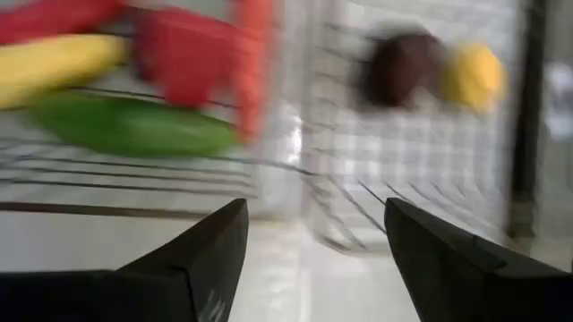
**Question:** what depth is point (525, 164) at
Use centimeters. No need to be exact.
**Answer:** 35

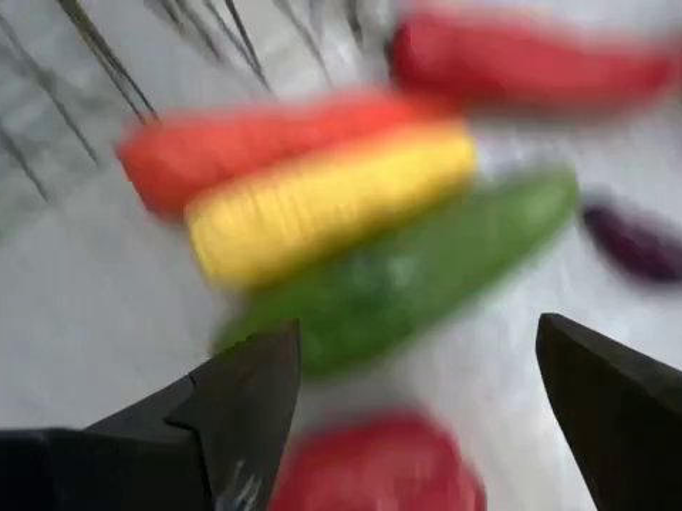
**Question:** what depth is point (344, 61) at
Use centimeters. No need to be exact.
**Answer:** 22

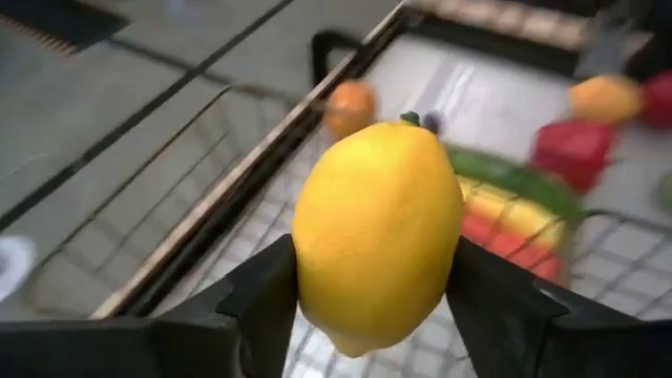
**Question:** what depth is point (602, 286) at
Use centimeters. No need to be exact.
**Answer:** 31

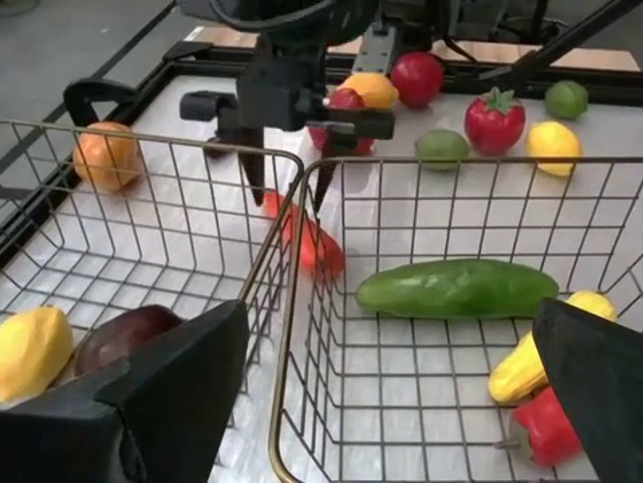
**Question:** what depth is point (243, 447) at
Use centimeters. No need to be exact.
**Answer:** 31

